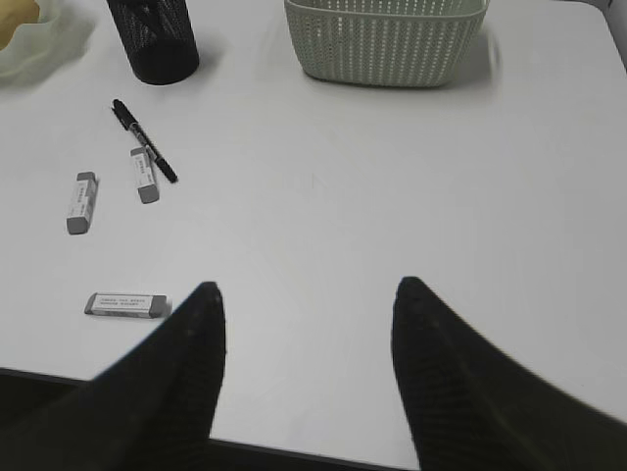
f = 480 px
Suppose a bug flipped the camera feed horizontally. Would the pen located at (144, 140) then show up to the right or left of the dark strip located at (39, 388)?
left
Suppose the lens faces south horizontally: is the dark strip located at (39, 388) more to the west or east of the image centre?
east
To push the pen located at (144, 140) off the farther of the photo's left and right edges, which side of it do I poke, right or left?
left
